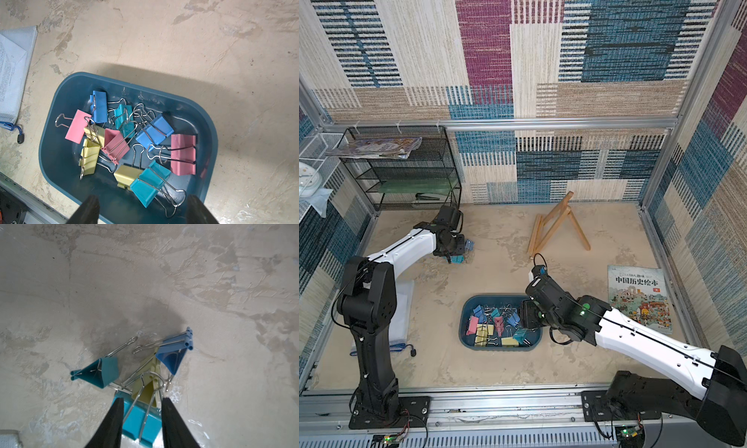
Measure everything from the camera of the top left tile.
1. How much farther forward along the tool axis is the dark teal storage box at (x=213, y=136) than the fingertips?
~7.6 cm.
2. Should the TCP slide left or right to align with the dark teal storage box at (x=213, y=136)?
Right.
